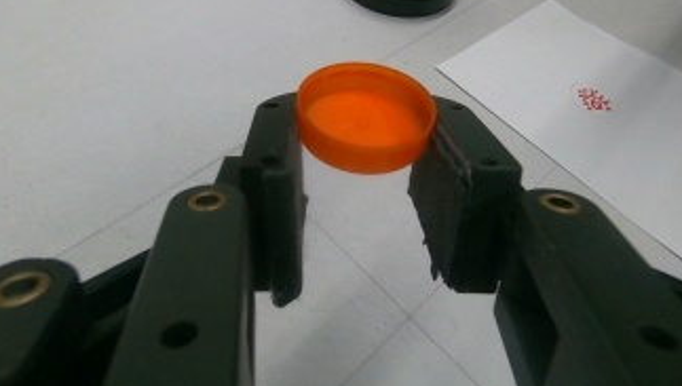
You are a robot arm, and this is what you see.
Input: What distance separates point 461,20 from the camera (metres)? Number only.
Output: 0.249
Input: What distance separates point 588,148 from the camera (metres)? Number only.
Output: 0.206
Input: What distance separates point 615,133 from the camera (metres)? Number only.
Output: 0.214
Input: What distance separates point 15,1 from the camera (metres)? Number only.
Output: 0.215
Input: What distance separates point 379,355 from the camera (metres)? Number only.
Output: 0.146
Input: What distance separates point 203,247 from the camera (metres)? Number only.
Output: 0.064
